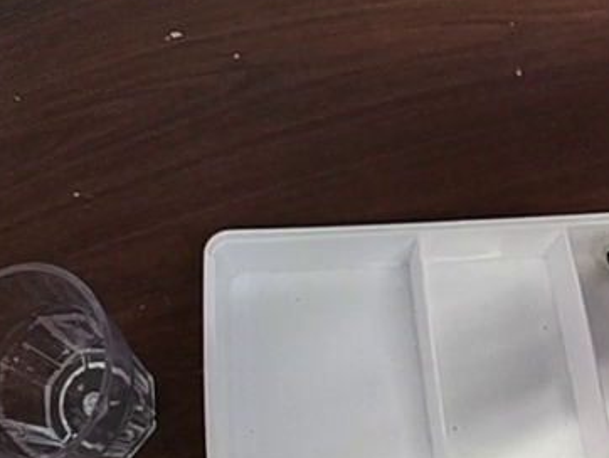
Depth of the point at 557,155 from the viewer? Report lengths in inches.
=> 13.4 inches
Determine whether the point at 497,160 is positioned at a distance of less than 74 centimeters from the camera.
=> yep
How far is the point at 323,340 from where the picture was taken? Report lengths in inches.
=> 11.4 inches
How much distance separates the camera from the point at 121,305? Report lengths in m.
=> 0.306 meters
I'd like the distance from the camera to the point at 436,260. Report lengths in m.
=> 0.303 meters
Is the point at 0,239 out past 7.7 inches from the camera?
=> yep
